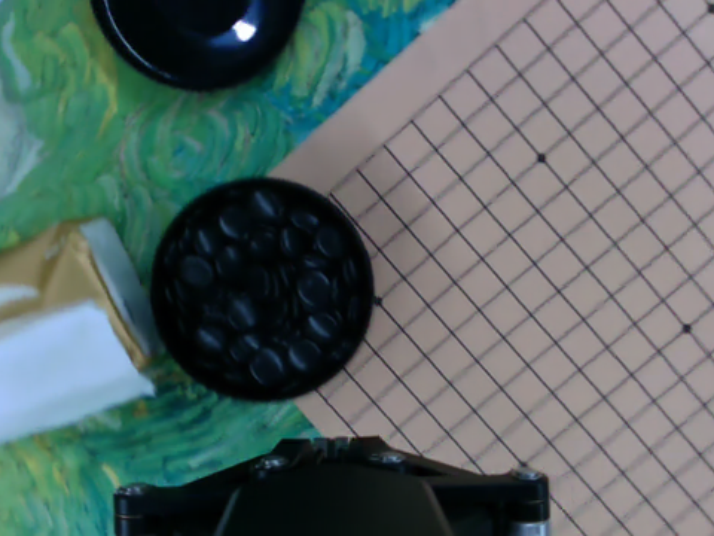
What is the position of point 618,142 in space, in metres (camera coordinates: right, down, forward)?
(0.162, -0.078, 0.426)

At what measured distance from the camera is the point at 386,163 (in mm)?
425

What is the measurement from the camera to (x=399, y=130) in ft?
1.391

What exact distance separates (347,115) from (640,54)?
18.3 cm

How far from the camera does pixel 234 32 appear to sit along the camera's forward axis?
414 millimetres

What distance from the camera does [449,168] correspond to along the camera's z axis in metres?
0.426

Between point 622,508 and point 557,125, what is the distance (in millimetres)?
252

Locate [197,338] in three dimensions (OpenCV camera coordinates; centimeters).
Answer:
(-9.5, 4.2, 39.6)

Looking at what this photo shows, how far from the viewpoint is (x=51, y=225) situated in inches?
15.29

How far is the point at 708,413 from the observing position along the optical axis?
44.2 cm

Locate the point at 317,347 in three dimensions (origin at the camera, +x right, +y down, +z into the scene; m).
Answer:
(-0.023, 0.047, 0.395)

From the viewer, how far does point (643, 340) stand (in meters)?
0.437

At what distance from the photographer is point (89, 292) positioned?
374mm

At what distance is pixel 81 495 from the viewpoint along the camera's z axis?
43.9 centimetres

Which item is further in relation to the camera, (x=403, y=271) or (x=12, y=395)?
(x=403, y=271)

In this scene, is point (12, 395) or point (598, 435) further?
point (598, 435)

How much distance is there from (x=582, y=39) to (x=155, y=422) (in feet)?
1.187

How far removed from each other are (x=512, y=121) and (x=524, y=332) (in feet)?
0.439

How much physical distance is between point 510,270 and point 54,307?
0.274 meters

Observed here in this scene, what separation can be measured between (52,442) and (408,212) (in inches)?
10.87
